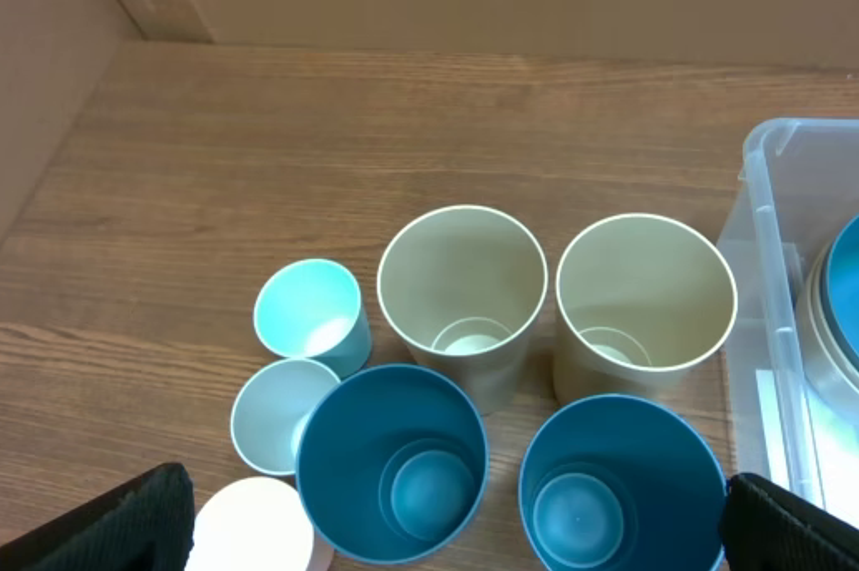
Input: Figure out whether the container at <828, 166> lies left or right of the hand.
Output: right
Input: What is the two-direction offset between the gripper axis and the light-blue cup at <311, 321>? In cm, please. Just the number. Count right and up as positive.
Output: (-12.0, -13.0)
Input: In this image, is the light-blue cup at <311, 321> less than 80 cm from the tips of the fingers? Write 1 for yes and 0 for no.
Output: 1
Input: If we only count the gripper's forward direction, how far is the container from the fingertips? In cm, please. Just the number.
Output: 29.1
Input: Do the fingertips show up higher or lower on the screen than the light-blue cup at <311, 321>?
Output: lower
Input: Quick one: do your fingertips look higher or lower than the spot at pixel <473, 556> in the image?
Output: higher
